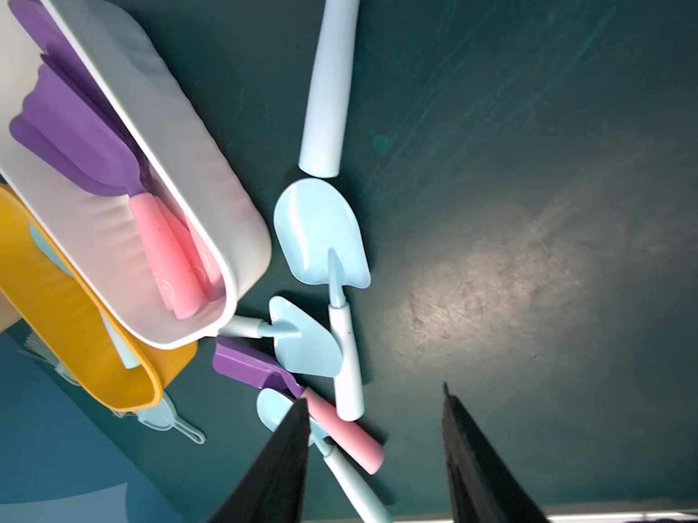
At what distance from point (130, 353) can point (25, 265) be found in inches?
5.87

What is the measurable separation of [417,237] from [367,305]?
2.87 inches

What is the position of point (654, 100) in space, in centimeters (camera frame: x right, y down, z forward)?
(14.6, -7.2, 13.3)

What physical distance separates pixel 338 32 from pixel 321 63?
1.7cm

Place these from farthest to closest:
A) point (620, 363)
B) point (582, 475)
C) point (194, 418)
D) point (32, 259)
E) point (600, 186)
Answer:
point (194, 418) → point (32, 259) → point (582, 475) → point (620, 363) → point (600, 186)

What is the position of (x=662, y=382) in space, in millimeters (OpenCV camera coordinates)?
(203, 73, 186)

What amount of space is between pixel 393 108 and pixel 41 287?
45.1 cm

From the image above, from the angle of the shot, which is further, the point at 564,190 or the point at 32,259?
the point at 32,259

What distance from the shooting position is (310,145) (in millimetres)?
188

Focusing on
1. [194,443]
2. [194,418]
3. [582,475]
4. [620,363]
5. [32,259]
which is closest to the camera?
[620,363]

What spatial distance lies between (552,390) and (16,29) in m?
0.45

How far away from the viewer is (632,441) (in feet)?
0.69

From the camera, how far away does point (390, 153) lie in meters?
0.19

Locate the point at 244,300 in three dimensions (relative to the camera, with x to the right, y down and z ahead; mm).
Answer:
(-103, 35, 312)

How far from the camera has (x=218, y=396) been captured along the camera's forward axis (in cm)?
41.2

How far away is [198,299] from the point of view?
267mm

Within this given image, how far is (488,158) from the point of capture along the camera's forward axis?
173 mm

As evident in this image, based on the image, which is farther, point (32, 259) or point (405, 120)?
point (32, 259)

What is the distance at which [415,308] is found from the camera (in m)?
0.24

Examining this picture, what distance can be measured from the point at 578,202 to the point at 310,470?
1.350ft

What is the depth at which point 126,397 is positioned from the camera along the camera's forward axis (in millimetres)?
380

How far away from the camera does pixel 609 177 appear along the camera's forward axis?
0.15m
